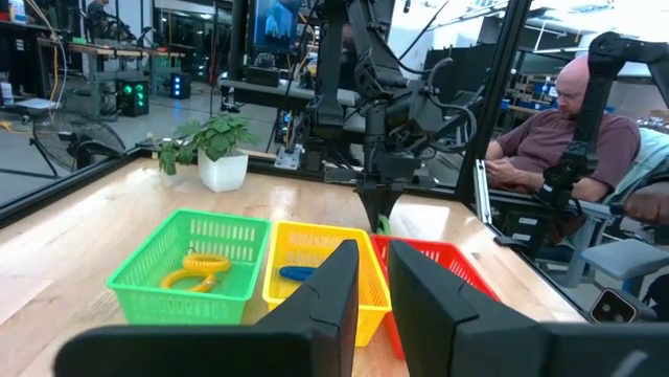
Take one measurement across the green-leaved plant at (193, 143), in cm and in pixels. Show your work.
Actual size ≈ 16.6 cm
Edges: (160, 155), (247, 126)
Apparent size = √((247 - 160)² + (155 - 126)²) = 92 px
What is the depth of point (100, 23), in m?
3.198
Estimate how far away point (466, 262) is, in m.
0.396
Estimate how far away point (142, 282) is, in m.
0.312
